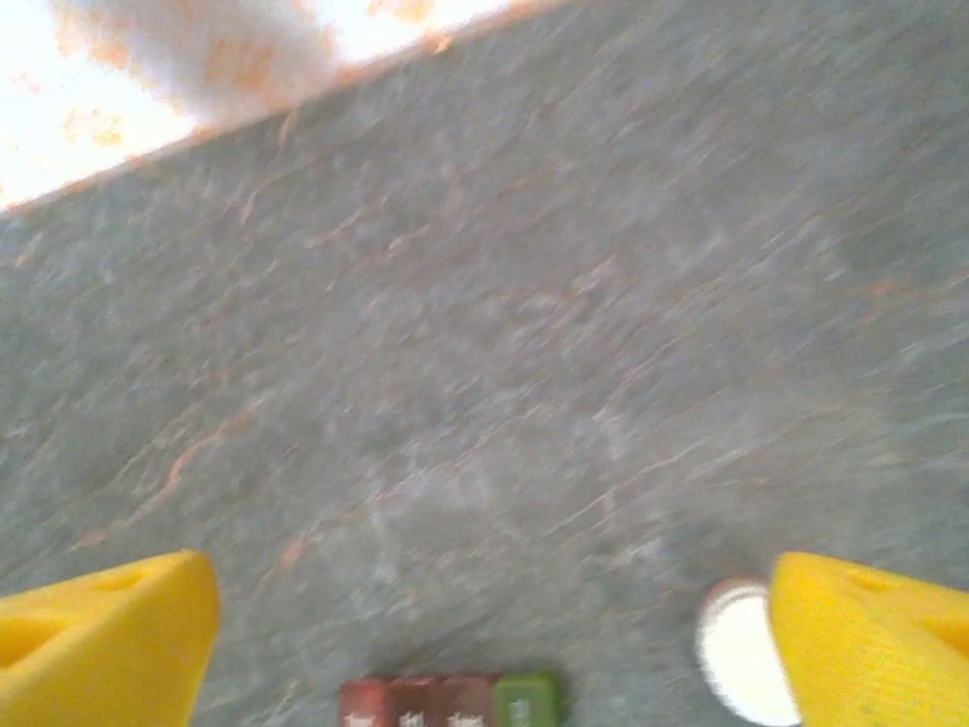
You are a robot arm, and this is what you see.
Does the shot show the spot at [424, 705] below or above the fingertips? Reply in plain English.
The spot at [424, 705] appears below the fingertips in the shot.
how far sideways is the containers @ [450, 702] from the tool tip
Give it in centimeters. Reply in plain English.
The side-to-side move that centers the gripper on the containers @ [450, 702] is 2.0 centimetres left.
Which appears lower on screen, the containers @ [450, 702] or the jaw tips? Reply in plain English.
The containers @ [450, 702] is lower in the picture.
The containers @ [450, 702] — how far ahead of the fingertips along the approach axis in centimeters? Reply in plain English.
The approach-axis offset between the TCP and the containers @ [450, 702] is 11.8 centimetres.
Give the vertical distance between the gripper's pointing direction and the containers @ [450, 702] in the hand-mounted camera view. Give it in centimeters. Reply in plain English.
The vertical component of the containers @ [450, 702]'s offset from the gripper axis, in the wrist image, is 20.7 centimetres down.
